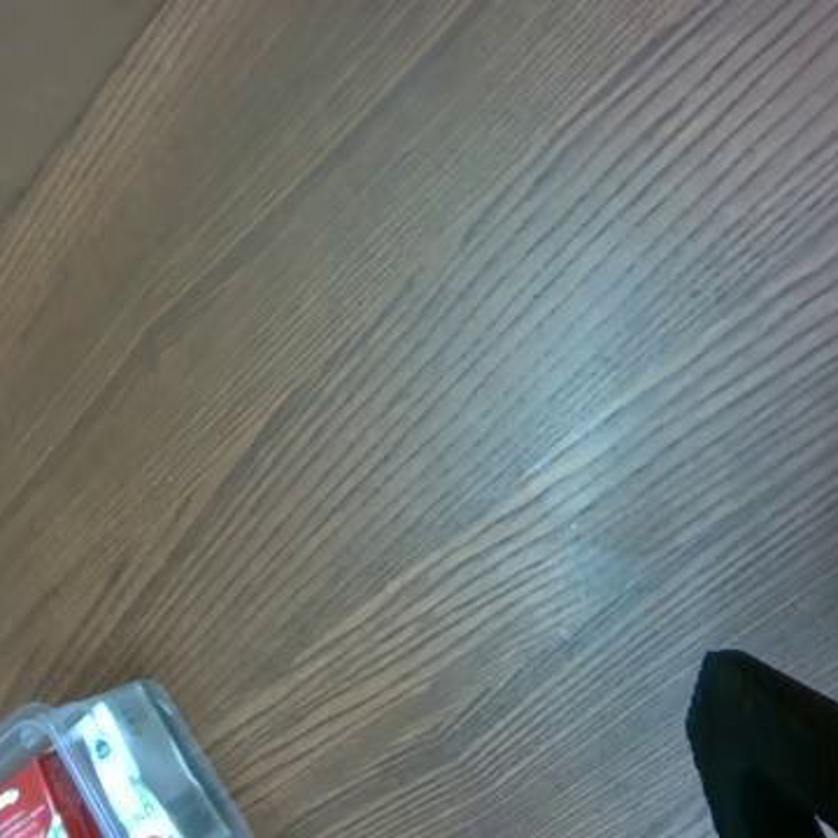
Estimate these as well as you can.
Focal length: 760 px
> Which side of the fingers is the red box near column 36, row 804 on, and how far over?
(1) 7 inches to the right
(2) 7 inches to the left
(2)
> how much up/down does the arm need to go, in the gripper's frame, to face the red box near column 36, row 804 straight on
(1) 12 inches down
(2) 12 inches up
(1)
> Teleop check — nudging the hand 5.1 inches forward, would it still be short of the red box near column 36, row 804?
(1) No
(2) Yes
(2)
